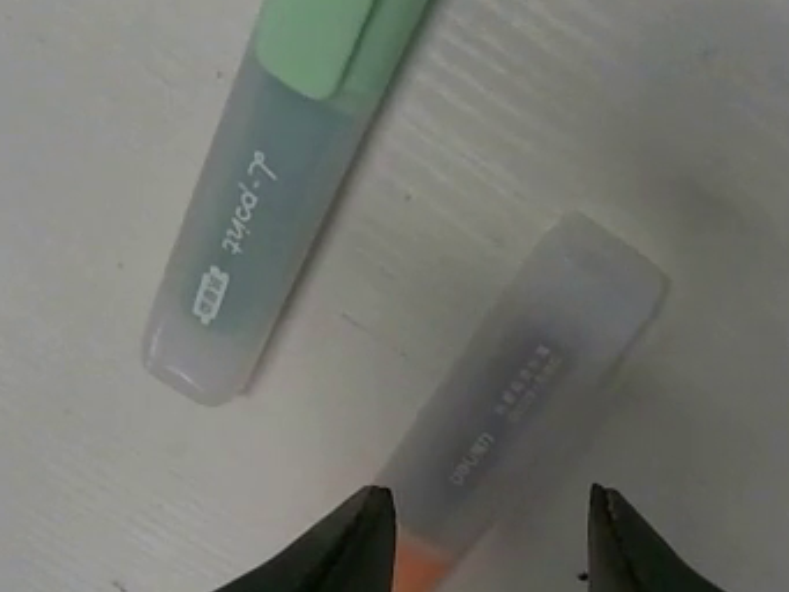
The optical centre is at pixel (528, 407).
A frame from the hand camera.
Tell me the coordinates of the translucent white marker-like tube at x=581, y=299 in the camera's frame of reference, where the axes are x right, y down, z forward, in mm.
(10, -20, 171)
